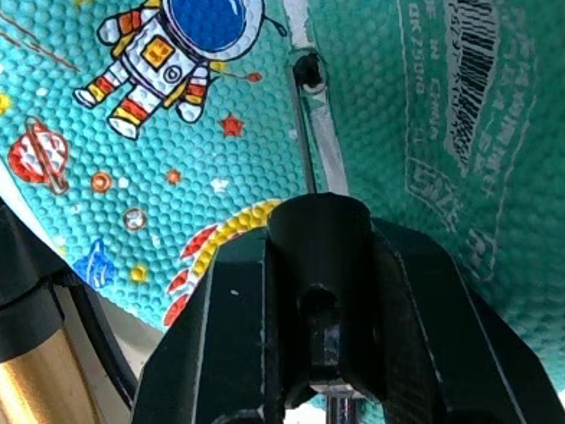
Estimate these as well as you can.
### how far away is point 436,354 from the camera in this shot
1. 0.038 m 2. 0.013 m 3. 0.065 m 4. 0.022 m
3

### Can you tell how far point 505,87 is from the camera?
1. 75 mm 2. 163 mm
1

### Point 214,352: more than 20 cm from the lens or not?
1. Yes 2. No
2

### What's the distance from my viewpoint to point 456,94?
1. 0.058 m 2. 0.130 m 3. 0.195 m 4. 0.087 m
4

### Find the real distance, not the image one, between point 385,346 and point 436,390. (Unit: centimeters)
1.8 cm

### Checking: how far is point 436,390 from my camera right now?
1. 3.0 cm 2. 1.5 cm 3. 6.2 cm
3

